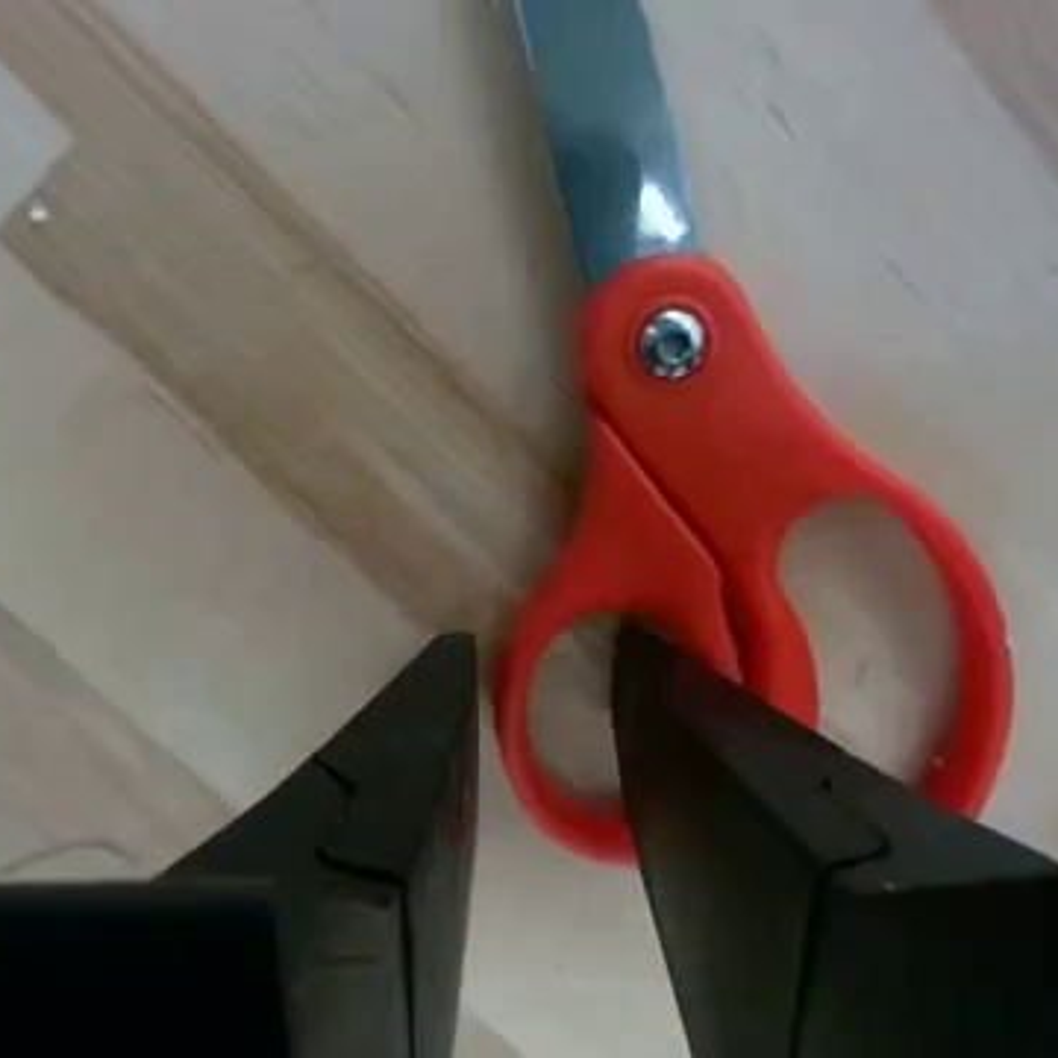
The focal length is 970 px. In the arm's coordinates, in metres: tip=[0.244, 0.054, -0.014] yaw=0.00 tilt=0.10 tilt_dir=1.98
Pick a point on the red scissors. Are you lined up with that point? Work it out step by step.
Red scissors: pixel (724, 456)
Going straight down, the gripper lands at: (565, 676)
Gap right in the picture ≈ 0.016 m
Gap up in the picture ≈ 0.028 m
Picture right, in the arm's axes = (cos(yaw), sin(yaw)) = (cos(0.00), sin(0.00)) = (1.000, 0.000)
Picture up, in the arm's axes = (-sin(yaw), cos(yaw)) = (0.000, 1.000)
Move = gap right × picture right + gap up × picture up = 0.016 × (1.000, 0.000) + 0.028 × (0.000, 1.000) = (0.016, 0.028) m
Goal = tip + move = (0.244, 0.054) + (0.016, 0.028) = (0.260, 0.082) m
Distance to move = √(0.016² + 0.028²) = 0.032 m
Lined up (within 0.02 m)? 0.032 ≥ 0.02, so no
